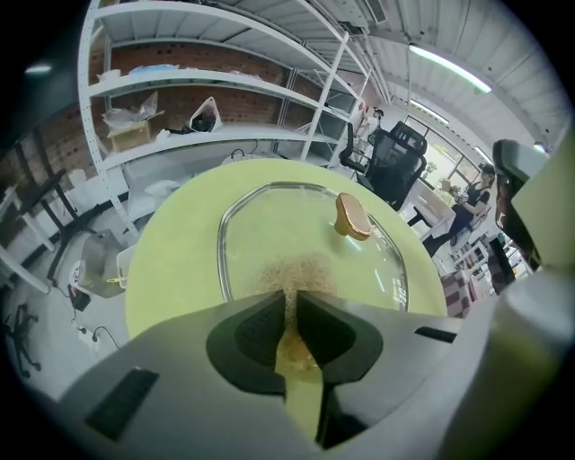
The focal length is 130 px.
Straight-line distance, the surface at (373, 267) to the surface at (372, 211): 18.4 centimetres.
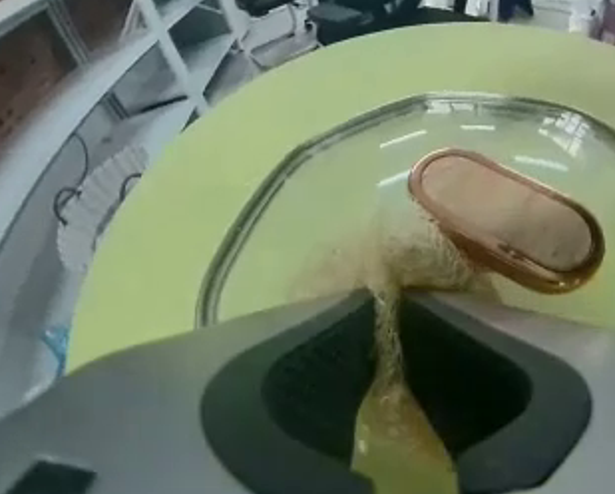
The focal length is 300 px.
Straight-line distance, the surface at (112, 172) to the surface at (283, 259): 111.6 centimetres.
